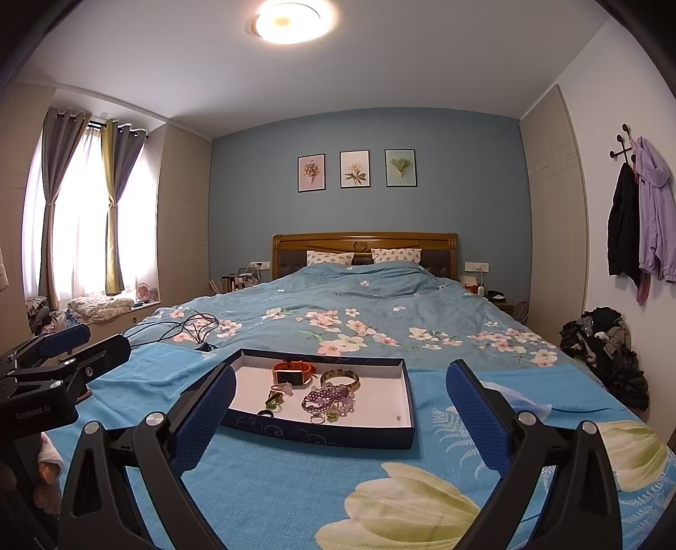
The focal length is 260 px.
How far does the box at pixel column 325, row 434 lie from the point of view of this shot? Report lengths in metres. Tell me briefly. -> The camera is 0.25 meters from the box at pixel column 325, row 434.
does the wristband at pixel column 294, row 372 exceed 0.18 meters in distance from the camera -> Yes
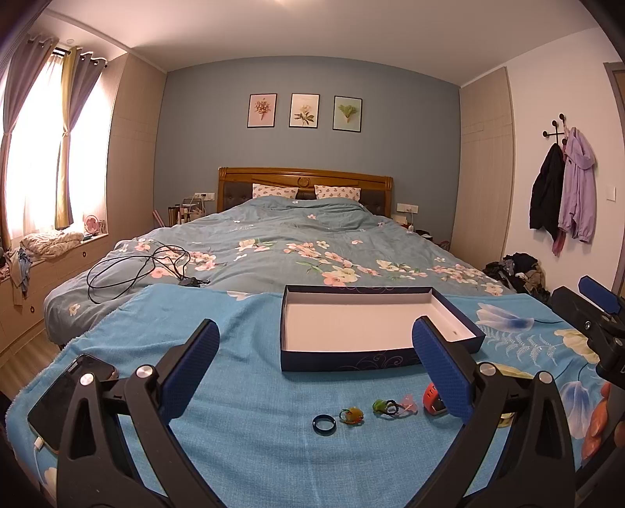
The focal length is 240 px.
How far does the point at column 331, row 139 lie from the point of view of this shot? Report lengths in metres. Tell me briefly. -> The camera is 2.28 meters from the point at column 331, row 139.
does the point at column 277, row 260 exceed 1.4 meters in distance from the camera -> No
